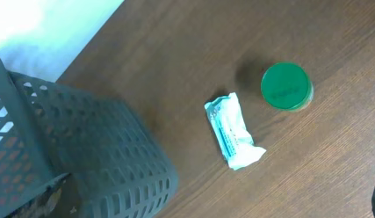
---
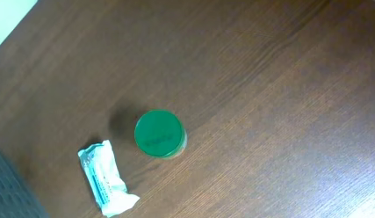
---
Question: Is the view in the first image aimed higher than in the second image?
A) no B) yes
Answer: A

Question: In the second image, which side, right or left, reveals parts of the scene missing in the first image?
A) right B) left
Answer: A

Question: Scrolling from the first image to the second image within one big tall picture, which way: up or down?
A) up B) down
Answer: A

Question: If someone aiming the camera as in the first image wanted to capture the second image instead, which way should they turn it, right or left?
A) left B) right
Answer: B

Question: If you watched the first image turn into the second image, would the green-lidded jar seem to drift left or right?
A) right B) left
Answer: B

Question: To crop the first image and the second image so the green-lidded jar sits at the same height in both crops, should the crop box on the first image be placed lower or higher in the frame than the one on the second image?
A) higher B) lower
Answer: A

